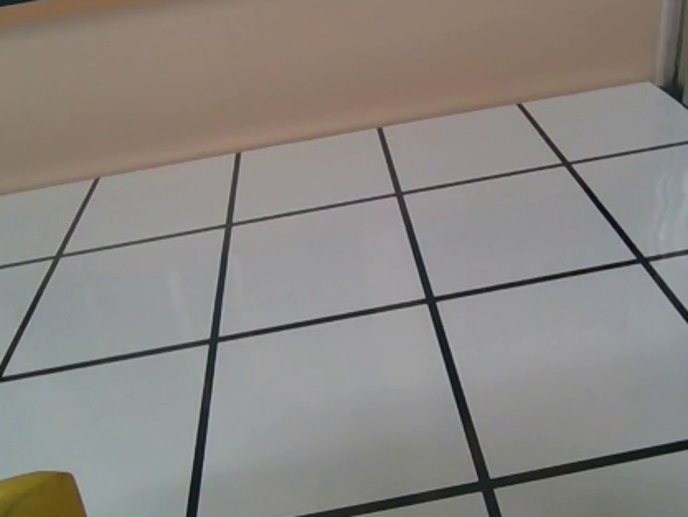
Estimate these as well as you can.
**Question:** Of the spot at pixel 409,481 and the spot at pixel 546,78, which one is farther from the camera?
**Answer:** the spot at pixel 546,78

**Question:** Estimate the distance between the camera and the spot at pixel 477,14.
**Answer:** 46.4 cm

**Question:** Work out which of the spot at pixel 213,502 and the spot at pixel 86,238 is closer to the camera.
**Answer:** the spot at pixel 213,502

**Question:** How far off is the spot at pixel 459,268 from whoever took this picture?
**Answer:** 31.1 cm

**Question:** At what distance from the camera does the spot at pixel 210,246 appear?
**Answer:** 36.5 cm

